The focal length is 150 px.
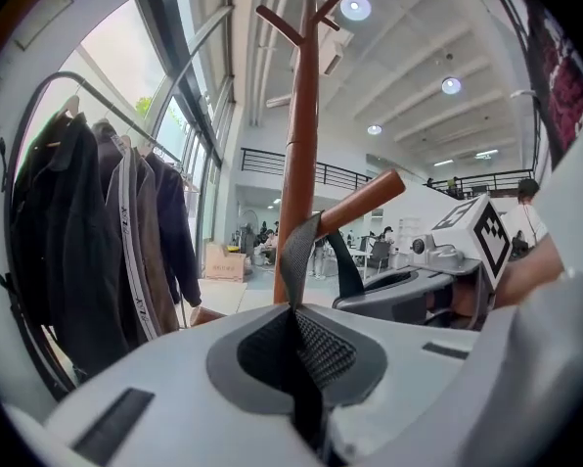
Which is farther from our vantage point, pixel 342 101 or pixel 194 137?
pixel 342 101

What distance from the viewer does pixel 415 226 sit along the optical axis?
4374 millimetres

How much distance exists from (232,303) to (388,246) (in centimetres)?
365.9

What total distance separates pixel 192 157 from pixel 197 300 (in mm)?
1964

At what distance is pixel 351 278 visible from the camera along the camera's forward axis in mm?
126

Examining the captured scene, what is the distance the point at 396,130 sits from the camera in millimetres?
4756

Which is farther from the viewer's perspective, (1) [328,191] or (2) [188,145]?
(1) [328,191]

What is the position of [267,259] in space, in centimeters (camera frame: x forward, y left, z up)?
(399.7, 66.0, -73.1)

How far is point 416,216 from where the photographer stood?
4.39m

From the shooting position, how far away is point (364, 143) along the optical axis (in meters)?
5.22

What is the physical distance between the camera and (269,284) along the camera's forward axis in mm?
2786

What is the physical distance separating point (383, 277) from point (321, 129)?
6141 millimetres

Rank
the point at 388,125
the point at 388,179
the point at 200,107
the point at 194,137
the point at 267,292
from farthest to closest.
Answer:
1. the point at 388,125
2. the point at 267,292
3. the point at 194,137
4. the point at 200,107
5. the point at 388,179

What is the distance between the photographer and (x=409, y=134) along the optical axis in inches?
180.88

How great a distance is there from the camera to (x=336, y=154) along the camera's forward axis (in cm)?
506.1

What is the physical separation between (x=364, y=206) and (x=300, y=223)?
0.174 feet

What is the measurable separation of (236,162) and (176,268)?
13.518 ft

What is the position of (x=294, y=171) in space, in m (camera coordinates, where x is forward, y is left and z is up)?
(0.128, -0.003, 0.056)

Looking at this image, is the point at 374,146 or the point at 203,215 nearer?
the point at 203,215

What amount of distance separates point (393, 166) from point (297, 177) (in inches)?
306.83

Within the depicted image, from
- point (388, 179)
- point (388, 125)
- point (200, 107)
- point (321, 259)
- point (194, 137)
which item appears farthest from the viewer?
point (388, 125)

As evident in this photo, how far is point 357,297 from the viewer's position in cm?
12.1

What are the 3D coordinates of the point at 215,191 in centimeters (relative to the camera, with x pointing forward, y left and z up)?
(332.6, 186.8, 104.4)
